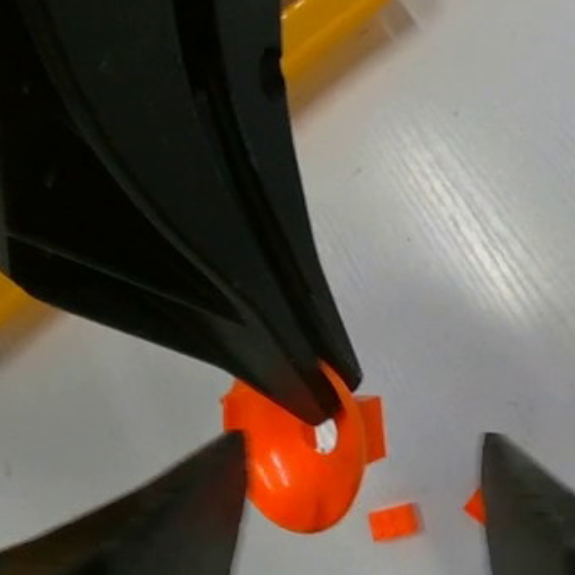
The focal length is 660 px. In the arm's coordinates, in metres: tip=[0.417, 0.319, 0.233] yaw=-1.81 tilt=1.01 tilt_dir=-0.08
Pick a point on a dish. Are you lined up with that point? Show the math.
Dish: at (284, 478)
Where the gripper would land if it went straight down: (368, 445)
Offset right in the picture ≈ -0.022 m
Offset up in the picture ≈ -0.007 m
Picture right, in the arm's axes = (cos(yaw), sin(yaw)) = (cos(-1.81), sin(-1.81)) = (-0.237, -0.972)
Picture up, in the arm's axes = (-sin(yaw), cos(yaw)) = (0.972, -0.237)
Move = offset right · picture right + offset up · picture up = -0.022 · (-0.237, -0.972) + (-0.007) · (0.972, -0.237) = (-0.002, 0.023) m
New position = tip + move = (0.417, 0.319) + (-0.002, 0.023) = (0.415, 0.342) m
Distance to move = √((-0.002)² + 0.023²) = 0.023 m
Lined up (within 0.02 m)? 0.023 ≥ 0.02, so no
